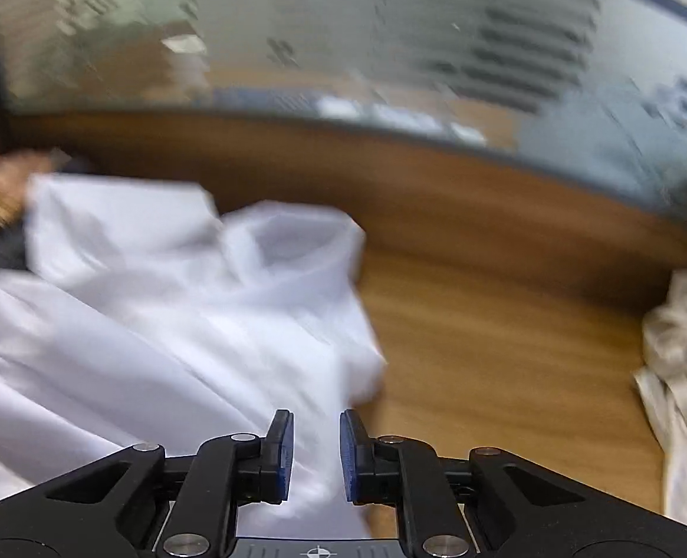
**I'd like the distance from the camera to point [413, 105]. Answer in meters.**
About 0.406 meters.

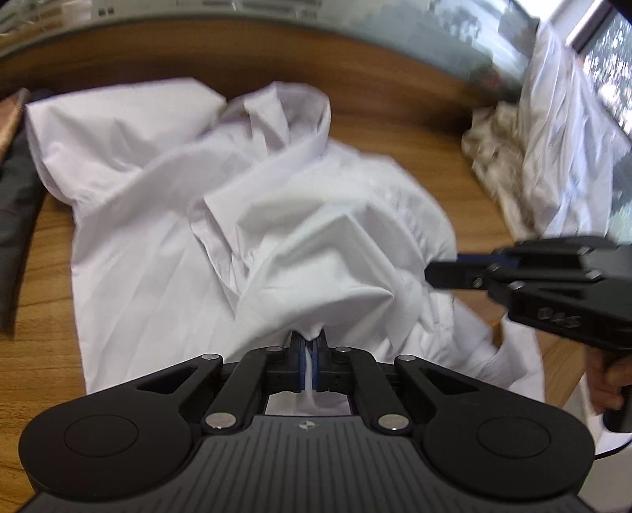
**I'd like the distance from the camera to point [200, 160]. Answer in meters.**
About 0.236 meters.

